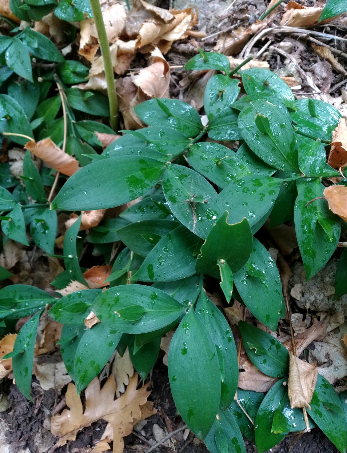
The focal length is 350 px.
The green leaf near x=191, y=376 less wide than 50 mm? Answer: yes
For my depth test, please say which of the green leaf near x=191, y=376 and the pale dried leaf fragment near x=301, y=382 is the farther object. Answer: pale dried leaf fragment
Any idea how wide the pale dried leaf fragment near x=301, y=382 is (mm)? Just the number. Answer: 24
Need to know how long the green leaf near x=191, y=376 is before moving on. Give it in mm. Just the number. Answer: 84
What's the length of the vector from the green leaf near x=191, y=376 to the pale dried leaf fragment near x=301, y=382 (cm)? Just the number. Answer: 12.3
